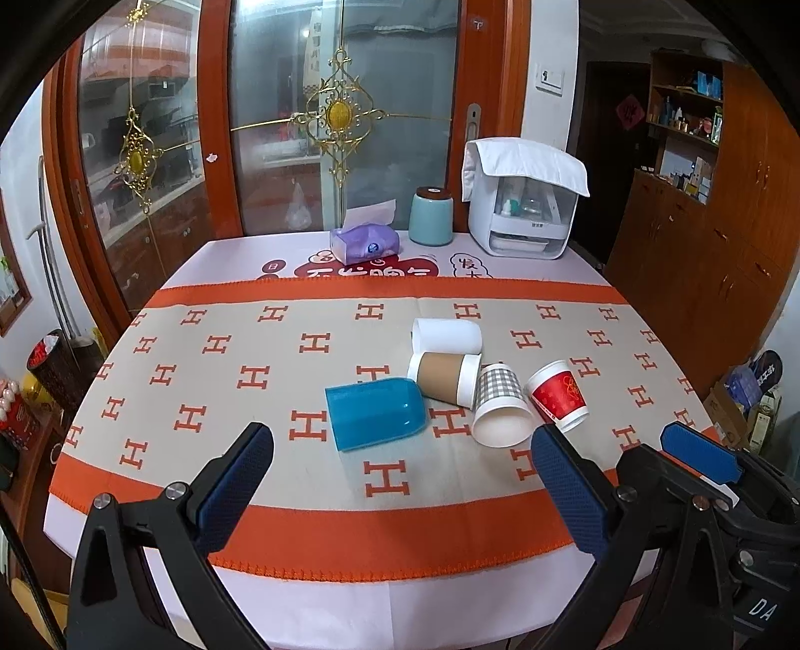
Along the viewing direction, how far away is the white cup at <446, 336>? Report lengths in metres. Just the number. 0.402
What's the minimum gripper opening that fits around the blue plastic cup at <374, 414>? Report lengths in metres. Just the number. 0.070
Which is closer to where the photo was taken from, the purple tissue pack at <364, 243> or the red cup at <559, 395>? red cup
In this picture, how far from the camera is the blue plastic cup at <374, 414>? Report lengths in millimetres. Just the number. 314
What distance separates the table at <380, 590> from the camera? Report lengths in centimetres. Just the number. 21.2
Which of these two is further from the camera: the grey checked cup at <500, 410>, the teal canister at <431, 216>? teal canister
